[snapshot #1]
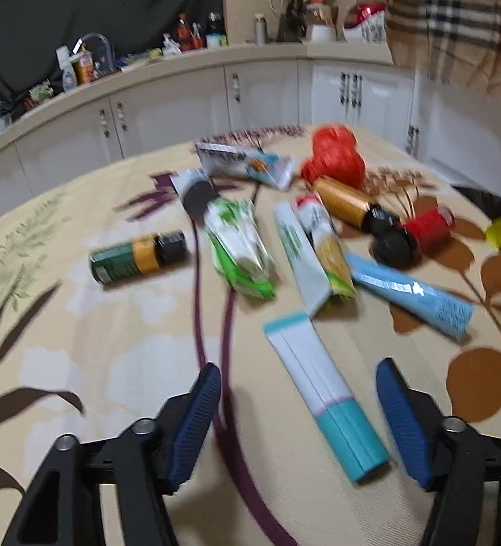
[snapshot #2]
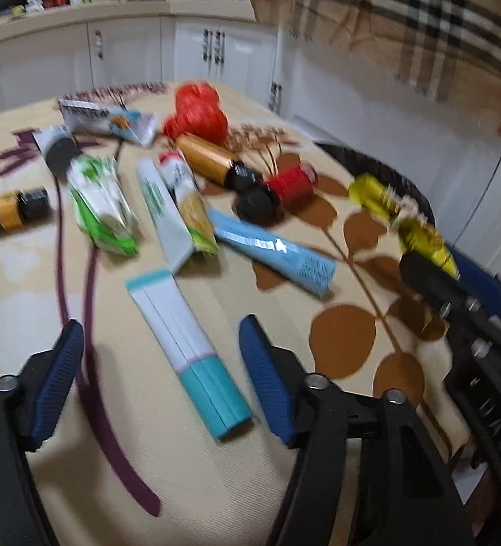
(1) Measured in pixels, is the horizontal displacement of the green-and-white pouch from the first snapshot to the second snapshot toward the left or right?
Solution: Left
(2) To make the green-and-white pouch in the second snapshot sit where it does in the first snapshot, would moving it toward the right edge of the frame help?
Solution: Yes
